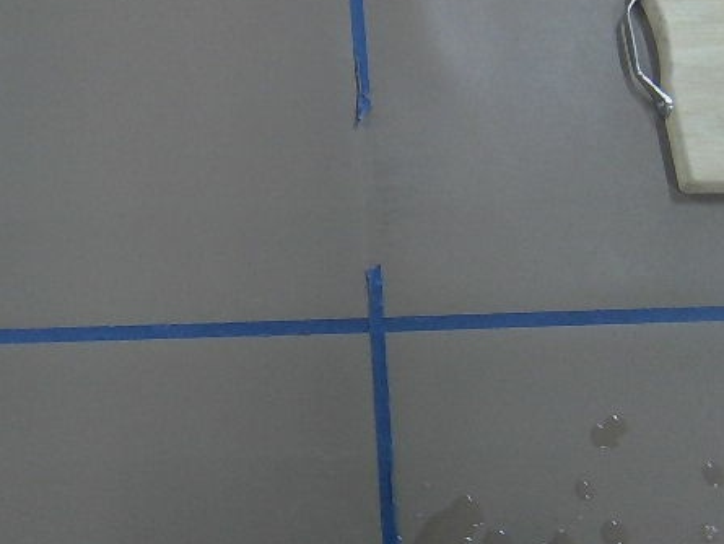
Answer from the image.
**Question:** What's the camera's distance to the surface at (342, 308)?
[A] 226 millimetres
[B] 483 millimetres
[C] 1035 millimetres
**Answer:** B

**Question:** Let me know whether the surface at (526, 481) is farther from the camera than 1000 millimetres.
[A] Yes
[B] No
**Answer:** B

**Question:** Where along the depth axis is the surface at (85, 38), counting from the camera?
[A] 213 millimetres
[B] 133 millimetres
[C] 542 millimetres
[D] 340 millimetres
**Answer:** C

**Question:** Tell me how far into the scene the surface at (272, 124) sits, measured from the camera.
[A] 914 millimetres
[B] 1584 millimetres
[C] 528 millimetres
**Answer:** C

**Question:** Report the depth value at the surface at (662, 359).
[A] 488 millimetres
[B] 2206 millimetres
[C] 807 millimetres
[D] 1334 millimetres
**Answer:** A

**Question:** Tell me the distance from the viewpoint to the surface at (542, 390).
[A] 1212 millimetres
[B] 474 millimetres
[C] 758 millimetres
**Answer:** B

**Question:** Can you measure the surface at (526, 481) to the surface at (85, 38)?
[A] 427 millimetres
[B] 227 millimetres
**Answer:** A

